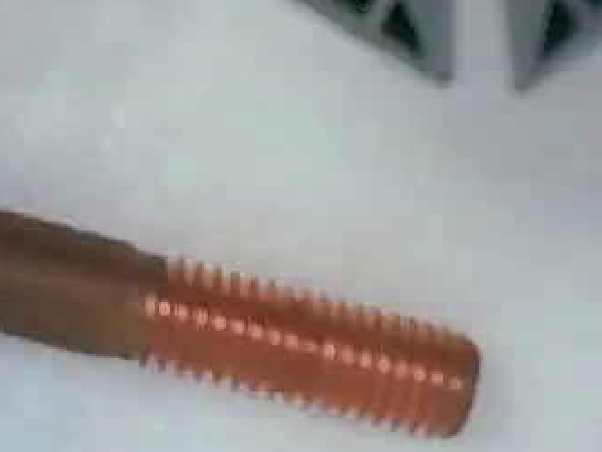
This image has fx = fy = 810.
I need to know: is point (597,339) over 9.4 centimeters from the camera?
yes

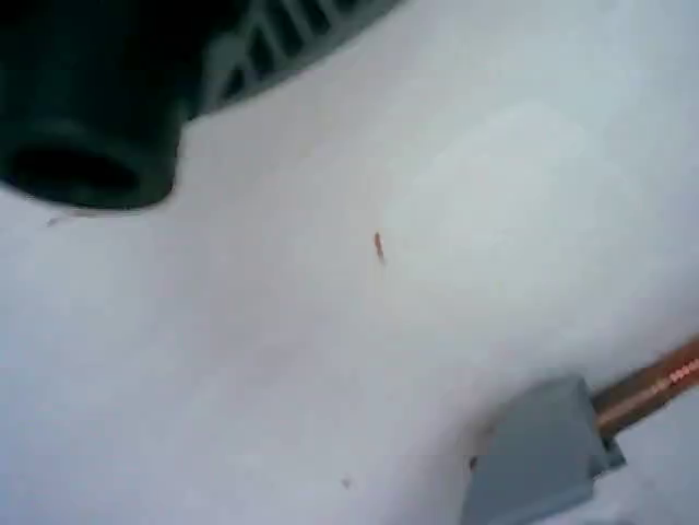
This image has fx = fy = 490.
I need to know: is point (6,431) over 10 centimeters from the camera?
yes

